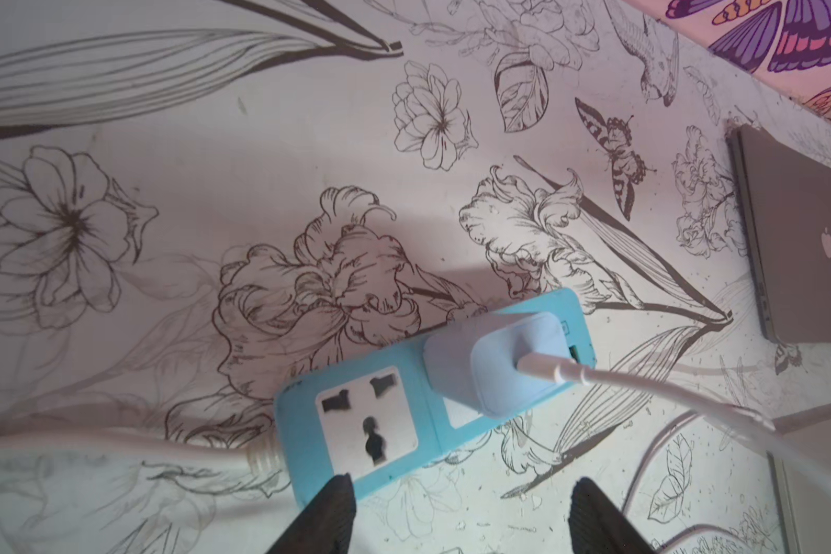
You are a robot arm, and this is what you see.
the blue power strip ahead of fingertips along the gripper's pointing direction - 4.0 centimetres
hand lateral shift for the blue power strip - left 5.4 centimetres
